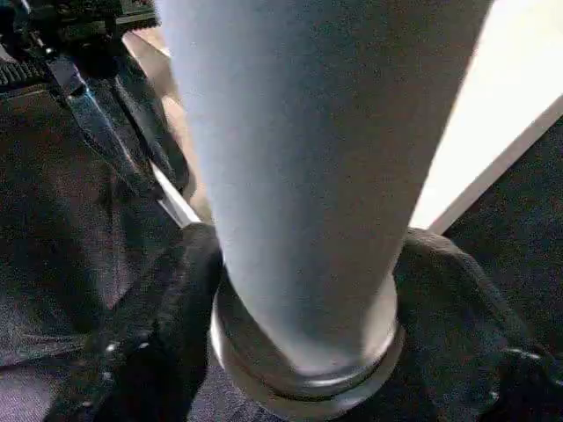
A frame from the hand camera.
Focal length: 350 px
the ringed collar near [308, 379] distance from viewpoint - 3.7 inches
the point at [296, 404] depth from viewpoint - 3.7 inches
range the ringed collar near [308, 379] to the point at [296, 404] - 0.3 inches
